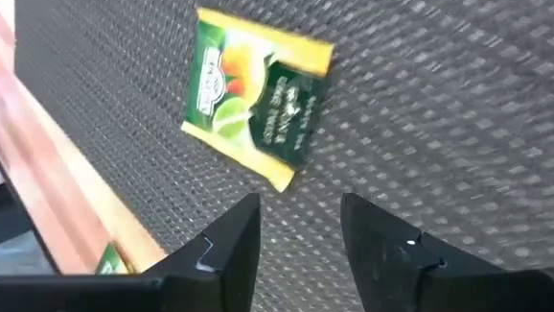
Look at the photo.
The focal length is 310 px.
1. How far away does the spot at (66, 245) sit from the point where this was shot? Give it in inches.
12.9 in
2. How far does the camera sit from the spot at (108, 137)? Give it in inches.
9.3 in
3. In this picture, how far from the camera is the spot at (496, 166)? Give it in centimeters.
10.3 cm
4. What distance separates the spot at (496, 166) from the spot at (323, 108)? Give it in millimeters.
66 mm
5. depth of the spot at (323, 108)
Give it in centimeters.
13.4 cm
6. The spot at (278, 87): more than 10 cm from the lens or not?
Yes
